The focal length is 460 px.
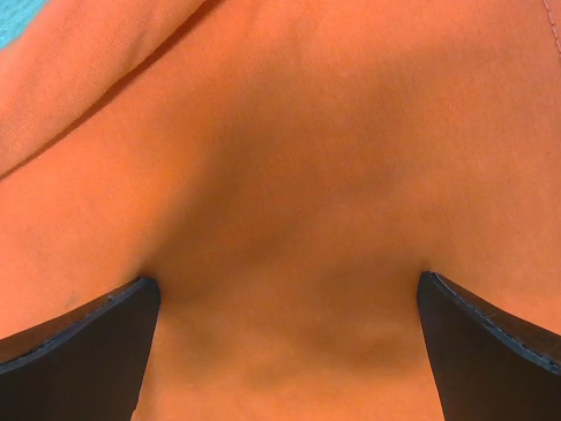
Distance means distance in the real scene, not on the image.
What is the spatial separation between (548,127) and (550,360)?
8.6 centimetres

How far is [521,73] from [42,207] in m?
0.152

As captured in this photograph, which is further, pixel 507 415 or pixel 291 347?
pixel 291 347

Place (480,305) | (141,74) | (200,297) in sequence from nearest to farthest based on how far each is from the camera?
(480,305) → (141,74) → (200,297)

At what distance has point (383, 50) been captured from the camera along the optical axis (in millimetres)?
130

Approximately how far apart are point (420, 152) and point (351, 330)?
2.52 inches

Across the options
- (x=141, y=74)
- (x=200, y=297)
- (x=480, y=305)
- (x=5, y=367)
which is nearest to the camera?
(x=5, y=367)

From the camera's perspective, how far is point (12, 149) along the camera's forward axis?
13.7 cm

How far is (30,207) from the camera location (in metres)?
0.147

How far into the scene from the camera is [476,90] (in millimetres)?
132

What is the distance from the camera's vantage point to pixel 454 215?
14.2cm

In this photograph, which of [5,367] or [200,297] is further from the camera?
[200,297]

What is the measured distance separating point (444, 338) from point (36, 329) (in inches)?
3.92

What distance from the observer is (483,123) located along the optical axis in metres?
0.135

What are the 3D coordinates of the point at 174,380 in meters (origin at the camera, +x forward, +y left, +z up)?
(0.163, 0.038, -0.061)

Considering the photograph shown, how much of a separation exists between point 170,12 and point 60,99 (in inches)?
1.56

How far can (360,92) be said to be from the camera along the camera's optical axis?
0.133 m

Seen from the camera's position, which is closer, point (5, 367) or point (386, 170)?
point (5, 367)

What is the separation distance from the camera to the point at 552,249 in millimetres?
141

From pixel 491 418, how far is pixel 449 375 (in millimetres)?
26

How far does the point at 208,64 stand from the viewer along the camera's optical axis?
13.2cm

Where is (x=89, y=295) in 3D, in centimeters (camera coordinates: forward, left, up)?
(15.5, 6.4, -2.9)

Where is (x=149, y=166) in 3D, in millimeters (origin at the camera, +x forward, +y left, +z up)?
(141, 40, 13)
